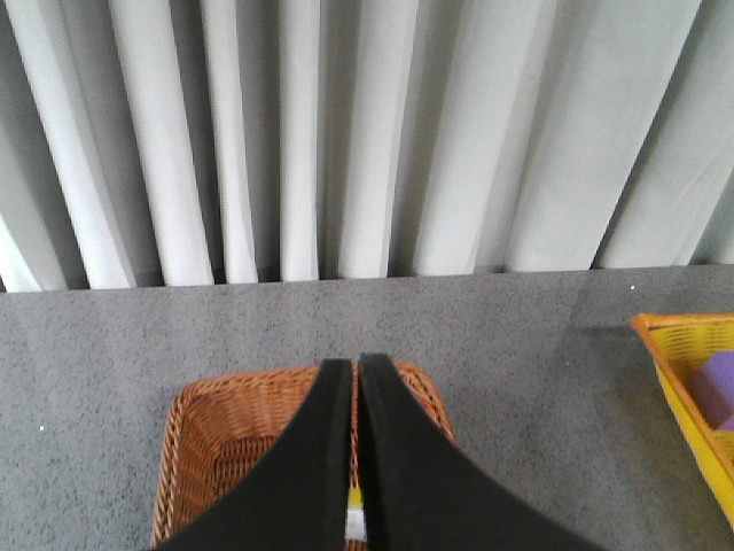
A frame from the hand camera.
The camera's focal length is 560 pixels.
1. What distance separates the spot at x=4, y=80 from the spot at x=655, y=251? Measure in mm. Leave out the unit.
803
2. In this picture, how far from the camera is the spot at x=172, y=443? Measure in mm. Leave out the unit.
479
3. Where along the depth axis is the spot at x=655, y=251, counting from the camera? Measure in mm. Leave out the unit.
774
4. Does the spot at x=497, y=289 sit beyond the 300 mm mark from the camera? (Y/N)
Y
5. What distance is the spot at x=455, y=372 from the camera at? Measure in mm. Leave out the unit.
645
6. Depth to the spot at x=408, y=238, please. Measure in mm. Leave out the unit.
745
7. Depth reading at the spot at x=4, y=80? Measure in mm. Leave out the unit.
566
